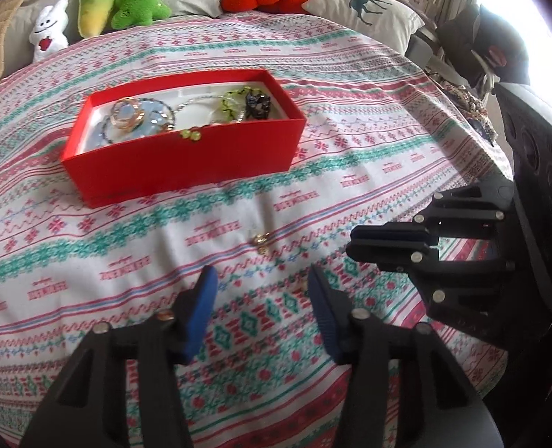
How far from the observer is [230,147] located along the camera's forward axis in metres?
0.15

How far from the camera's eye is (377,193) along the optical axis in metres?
0.21

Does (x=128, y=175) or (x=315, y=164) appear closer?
(x=128, y=175)

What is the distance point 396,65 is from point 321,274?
535 mm

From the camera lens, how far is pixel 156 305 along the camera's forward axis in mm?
120

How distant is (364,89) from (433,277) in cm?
37.3

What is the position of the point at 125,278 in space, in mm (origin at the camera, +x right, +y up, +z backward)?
(-98, -37, -122)

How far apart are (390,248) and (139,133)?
0.18m

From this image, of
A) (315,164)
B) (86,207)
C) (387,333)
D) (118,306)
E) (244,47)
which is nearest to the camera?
(387,333)

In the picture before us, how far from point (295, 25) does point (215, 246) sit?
0.50 meters

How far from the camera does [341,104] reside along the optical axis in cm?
27.8

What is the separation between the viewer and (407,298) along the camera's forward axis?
145 millimetres

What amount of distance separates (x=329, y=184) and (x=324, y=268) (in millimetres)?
77

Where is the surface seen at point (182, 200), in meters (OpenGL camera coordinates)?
(-0.068, 0.017, -0.155)

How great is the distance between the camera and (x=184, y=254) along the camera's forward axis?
0.14 metres

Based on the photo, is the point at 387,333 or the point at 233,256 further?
the point at 233,256

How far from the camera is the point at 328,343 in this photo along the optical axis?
0.253 ft

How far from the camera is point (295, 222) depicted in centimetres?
16.9

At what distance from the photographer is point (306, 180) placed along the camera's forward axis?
19.1cm

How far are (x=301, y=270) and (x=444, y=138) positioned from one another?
37.9 cm

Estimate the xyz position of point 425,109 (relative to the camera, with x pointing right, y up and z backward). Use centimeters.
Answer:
(29.5, 21.6, -32.6)

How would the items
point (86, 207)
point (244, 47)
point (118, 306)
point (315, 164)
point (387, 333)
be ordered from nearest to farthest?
point (387, 333) → point (118, 306) → point (86, 207) → point (315, 164) → point (244, 47)

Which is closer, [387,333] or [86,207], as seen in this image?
[387,333]
